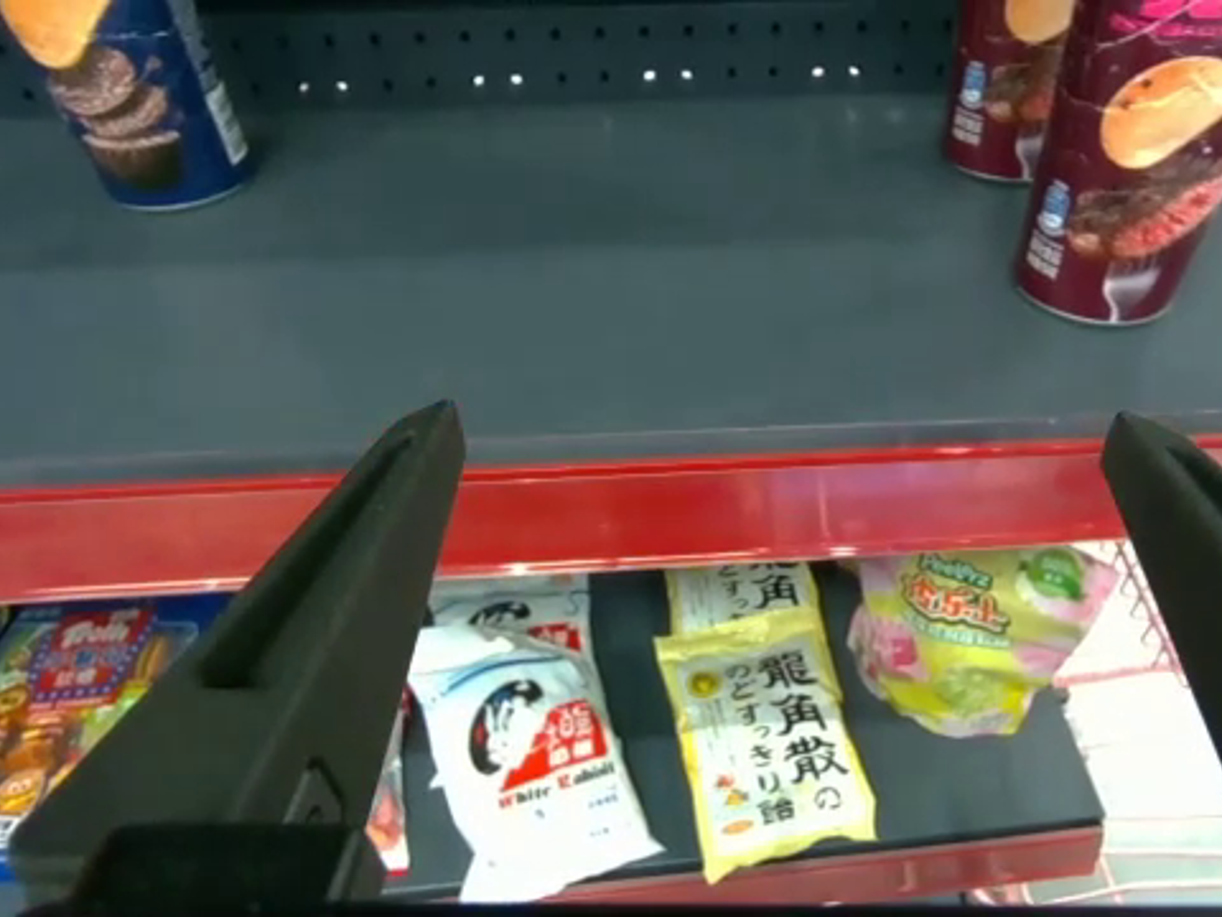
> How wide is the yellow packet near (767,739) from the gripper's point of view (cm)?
~11.8 cm.
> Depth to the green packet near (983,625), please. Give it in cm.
~57.1 cm.
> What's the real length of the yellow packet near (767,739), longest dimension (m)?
~0.180 m.
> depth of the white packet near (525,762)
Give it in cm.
~57.8 cm.
